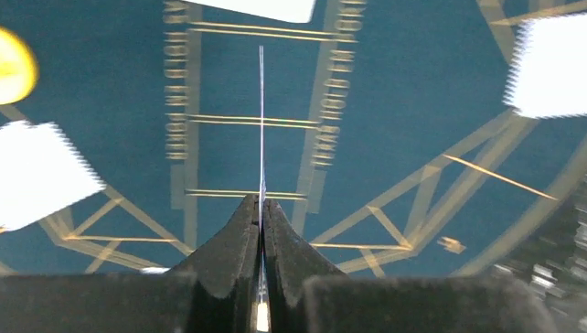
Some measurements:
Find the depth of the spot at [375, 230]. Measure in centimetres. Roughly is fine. About 35 cm
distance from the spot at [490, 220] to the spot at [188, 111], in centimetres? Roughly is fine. About 27 cm
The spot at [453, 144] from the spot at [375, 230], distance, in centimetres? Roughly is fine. About 10 cm
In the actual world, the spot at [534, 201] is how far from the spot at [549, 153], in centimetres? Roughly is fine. About 5 cm
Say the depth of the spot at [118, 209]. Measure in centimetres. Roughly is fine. About 30 cm
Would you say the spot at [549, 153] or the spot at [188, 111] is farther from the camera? The spot at [549, 153]
